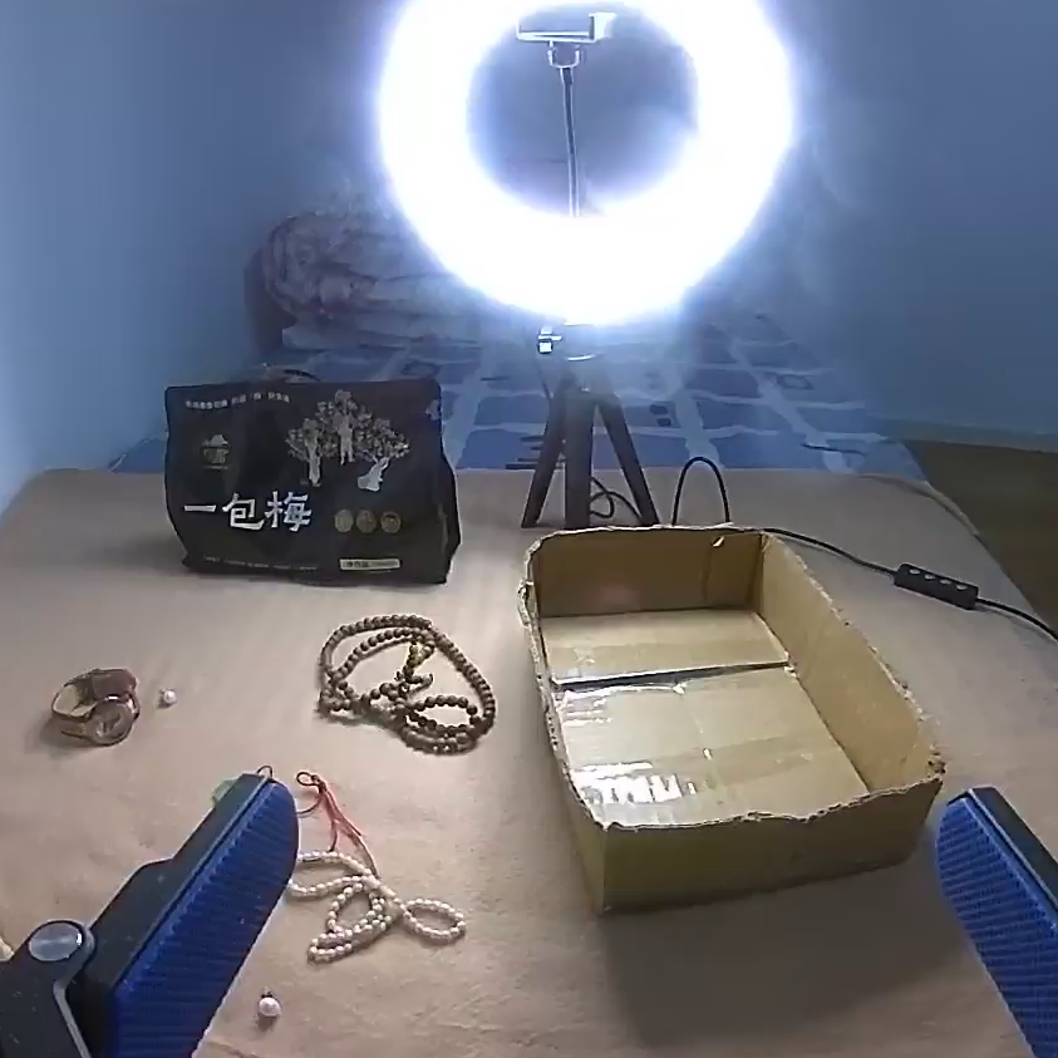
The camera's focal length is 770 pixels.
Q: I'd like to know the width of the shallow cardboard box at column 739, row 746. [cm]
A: Roughly 19.0 centimetres.
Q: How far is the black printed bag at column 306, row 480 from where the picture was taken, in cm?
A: Roughly 55.9 centimetres.
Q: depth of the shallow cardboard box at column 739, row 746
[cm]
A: Roughly 42.4 centimetres.
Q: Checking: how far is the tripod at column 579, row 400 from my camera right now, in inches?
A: Roughly 22.0 inches.
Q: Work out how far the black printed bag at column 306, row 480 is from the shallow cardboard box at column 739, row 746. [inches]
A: Roughly 14.7 inches.
